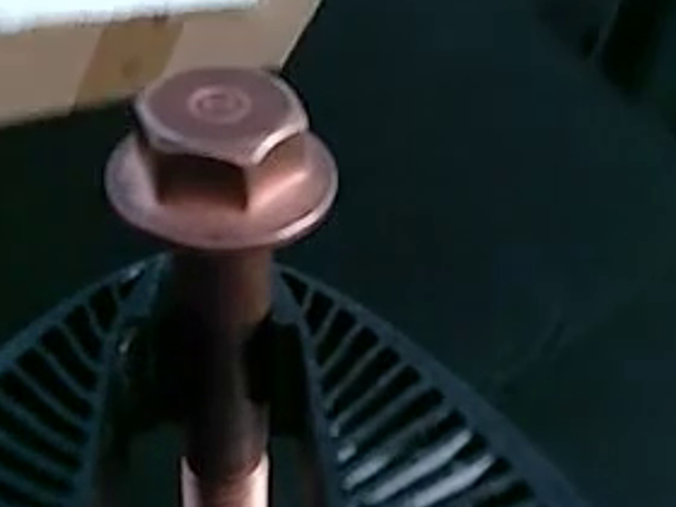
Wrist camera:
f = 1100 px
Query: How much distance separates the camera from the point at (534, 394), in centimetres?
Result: 44.4 centimetres
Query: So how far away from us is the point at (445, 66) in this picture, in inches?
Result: 23.5 inches
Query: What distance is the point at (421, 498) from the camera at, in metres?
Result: 0.092 metres
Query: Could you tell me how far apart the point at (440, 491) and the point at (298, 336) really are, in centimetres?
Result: 2.6 centimetres
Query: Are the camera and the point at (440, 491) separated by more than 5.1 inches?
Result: no
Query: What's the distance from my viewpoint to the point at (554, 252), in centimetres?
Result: 51.7 centimetres
